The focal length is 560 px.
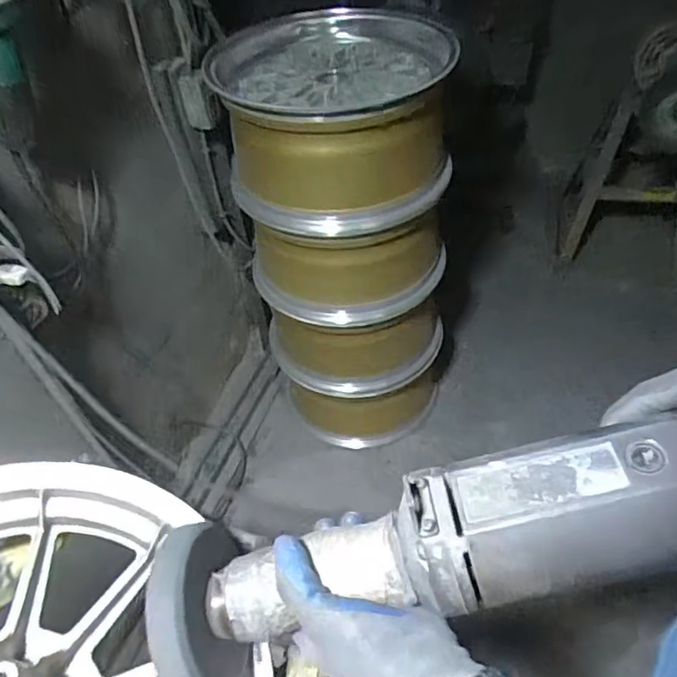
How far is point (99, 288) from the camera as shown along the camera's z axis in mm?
1094

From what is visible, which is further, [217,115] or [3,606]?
[217,115]

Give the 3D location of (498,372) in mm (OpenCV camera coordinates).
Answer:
(587, 125, 2037)

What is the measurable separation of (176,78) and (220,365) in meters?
0.780

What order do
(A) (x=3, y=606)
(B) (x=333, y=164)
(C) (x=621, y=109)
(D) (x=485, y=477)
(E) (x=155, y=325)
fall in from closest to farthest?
1. (D) (x=485, y=477)
2. (A) (x=3, y=606)
3. (B) (x=333, y=164)
4. (E) (x=155, y=325)
5. (C) (x=621, y=109)

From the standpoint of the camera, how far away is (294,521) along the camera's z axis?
1.318m

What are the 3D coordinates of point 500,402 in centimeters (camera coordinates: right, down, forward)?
(58.4, 23.2, 200.3)

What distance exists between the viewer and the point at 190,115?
122.9 centimetres

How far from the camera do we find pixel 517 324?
2091 millimetres

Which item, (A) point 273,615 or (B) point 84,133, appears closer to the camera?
(A) point 273,615

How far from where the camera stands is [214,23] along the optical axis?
1.170 m

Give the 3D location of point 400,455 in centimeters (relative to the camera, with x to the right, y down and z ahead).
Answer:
(17.1, 32.0, 154.0)

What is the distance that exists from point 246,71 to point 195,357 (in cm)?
76.0

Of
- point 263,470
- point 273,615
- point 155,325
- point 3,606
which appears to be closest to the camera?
point 273,615

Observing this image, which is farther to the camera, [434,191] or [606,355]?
[606,355]

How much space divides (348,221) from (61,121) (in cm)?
56.4

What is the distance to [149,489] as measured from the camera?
0.557 metres

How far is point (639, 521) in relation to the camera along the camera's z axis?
0.332 m

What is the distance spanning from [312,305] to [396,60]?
1.751 ft

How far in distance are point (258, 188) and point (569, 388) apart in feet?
4.822

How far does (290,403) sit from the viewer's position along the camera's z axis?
1.796 metres

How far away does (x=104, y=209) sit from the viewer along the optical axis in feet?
3.836

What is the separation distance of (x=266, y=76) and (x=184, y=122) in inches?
8.64
